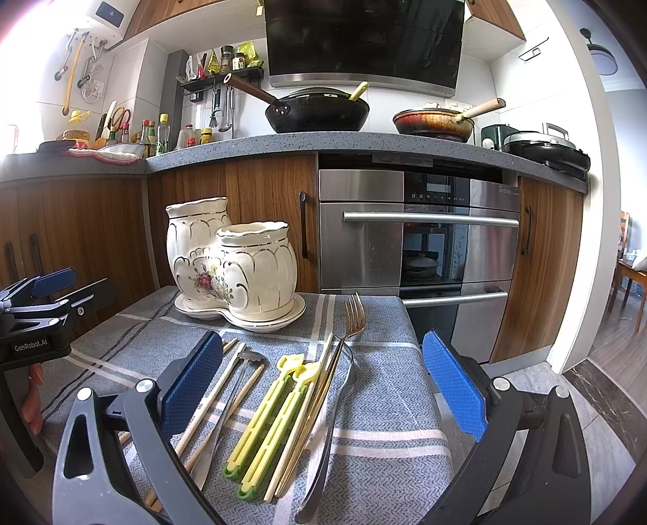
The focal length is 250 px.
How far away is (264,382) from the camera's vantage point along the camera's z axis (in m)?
0.194

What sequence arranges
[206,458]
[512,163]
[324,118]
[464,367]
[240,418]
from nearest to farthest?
[464,367] → [206,458] → [240,418] → [512,163] → [324,118]

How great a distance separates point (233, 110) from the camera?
0.952 meters

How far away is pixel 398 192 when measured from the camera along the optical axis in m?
0.547

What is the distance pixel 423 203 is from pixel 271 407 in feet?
1.803

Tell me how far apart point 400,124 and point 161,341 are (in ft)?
3.113

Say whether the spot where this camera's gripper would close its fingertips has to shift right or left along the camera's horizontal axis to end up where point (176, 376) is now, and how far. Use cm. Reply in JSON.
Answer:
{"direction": "left", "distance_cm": 5.1}

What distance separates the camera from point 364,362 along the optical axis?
219mm

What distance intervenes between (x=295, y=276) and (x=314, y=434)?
17.2cm

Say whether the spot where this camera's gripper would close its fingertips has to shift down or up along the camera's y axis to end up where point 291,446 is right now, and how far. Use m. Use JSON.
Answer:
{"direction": "down", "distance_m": 0.081}

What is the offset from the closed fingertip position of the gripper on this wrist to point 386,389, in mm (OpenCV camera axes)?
(53, 66, 51)

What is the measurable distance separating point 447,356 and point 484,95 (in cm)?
154.8

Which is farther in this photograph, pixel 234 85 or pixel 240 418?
pixel 234 85

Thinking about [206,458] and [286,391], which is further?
[286,391]

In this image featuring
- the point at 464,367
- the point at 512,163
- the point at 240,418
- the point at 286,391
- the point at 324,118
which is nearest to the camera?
the point at 464,367

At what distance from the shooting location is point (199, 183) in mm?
539

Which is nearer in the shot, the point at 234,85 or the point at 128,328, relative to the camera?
the point at 128,328

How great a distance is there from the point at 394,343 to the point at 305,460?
0.515ft

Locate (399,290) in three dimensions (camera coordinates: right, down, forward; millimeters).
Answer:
(203, 65, 616)

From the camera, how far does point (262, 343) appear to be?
256 millimetres

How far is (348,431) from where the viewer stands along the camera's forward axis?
0.142m

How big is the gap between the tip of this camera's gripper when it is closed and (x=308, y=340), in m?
0.140

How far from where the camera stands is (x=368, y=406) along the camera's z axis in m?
0.164

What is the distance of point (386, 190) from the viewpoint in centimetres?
54.6

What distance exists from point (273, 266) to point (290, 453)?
6.76 inches

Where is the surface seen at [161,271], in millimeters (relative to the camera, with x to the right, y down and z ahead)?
(-453, 19, 607)

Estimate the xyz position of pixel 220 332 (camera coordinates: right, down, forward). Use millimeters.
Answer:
(-120, 81, 274)
